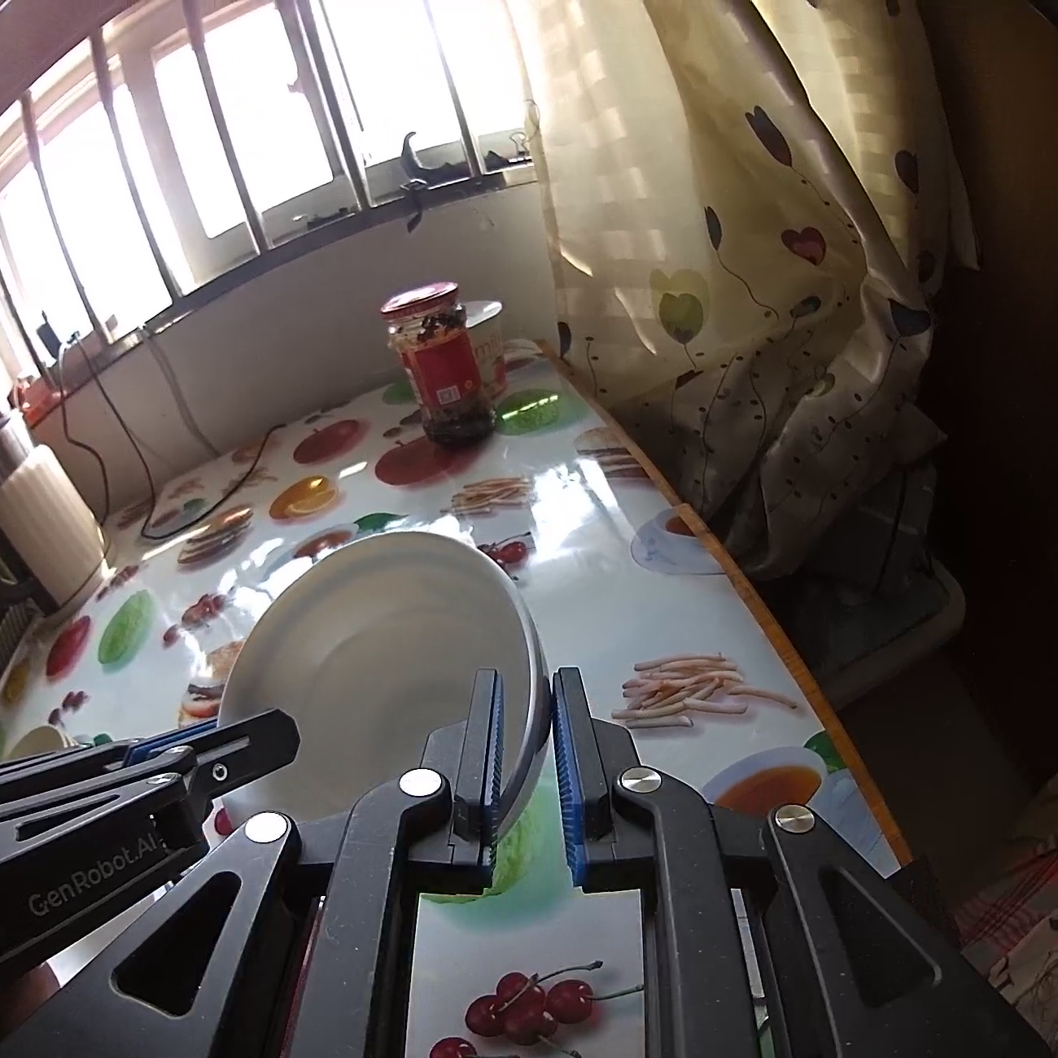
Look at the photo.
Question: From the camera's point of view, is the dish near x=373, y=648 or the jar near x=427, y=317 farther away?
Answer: The jar.

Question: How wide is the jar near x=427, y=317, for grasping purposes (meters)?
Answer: 0.056 m.

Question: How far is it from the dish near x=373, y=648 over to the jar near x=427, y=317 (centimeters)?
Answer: 28.6 cm.

